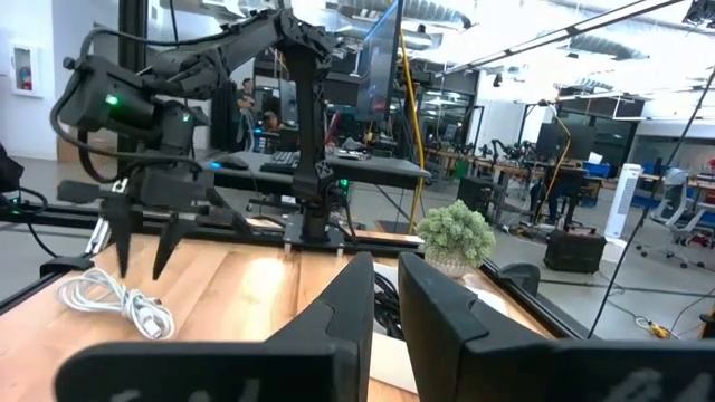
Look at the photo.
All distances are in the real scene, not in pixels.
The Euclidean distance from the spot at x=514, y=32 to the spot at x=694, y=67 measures 2.2 m.
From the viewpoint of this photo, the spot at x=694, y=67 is 4.4 m away.
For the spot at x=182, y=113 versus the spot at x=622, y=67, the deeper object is the spot at x=622, y=67.
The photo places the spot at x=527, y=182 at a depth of 3.9 m.
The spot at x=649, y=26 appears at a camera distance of 4.3 m.
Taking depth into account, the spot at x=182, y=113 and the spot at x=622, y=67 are 5.9 m apart.
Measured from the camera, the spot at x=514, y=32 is 4.6 m away.
